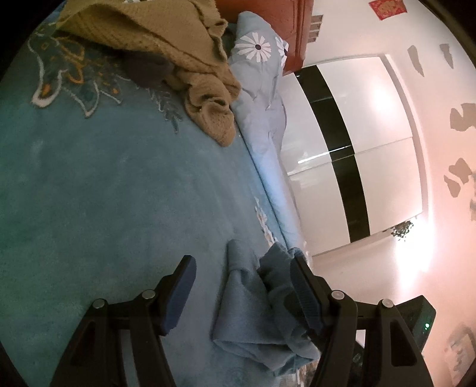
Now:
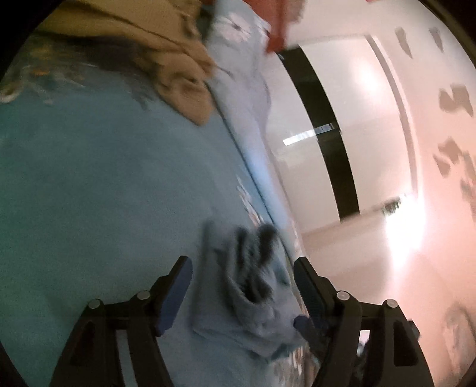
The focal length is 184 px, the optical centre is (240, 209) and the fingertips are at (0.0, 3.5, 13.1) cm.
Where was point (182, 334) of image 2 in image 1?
[203, 344]
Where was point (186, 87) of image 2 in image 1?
[214, 109]
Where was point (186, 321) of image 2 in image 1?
[208, 333]
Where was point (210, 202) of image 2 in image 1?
[231, 223]
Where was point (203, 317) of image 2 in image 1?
[222, 330]
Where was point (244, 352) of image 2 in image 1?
[256, 365]
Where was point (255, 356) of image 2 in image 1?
[265, 369]
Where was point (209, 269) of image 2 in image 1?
[230, 286]
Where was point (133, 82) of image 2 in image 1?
[164, 100]
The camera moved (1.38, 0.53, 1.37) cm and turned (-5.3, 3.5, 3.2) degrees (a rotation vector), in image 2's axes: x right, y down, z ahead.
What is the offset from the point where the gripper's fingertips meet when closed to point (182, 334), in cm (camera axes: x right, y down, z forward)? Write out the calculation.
Same point in image 1: (203, 344)
Lens distortion: too large to triangulate
Estimated depth ≈ 11.6 cm
Right of the camera ≈ -4.5 cm
Down from the camera ≈ 9.9 cm
Offset = (right, down, depth) − fingertips = (-4.5, 9.9, 11.6) − (0.0, 3.5, 13.1) = (-4.5, 6.4, -1.5) cm
If I closed now, would that point be between the fingertips? no
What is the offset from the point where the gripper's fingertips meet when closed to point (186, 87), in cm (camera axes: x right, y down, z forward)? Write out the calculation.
Same point in image 1: (214, 109)
Lens distortion: too large to triangulate
Estimated depth ≈ 22.6 cm
Right of the camera ≈ -8.1 cm
Down from the camera ≈ -18.4 cm
Offset = (right, down, depth) − fingertips = (-8.1, -18.4, 22.6) − (0.0, 3.5, 13.1) = (-8.1, -21.9, 9.5) cm
If I closed now, would that point be between the fingertips? no
